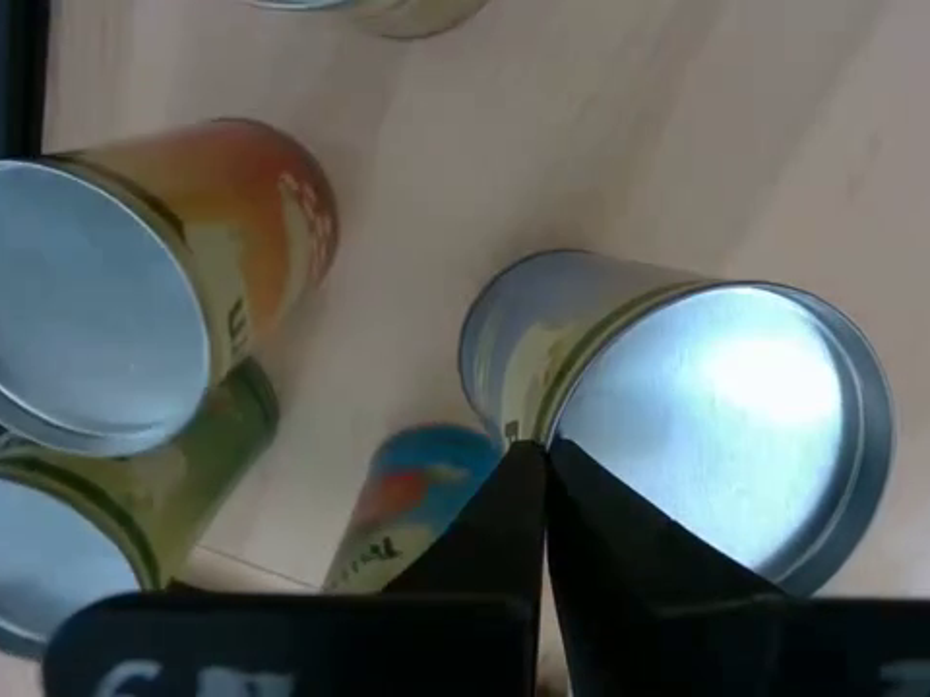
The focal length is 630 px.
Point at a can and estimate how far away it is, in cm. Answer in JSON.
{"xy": [107, 262], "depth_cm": 13.4}
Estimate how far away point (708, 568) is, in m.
0.06
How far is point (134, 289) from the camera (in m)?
0.14
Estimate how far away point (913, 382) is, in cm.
27.0
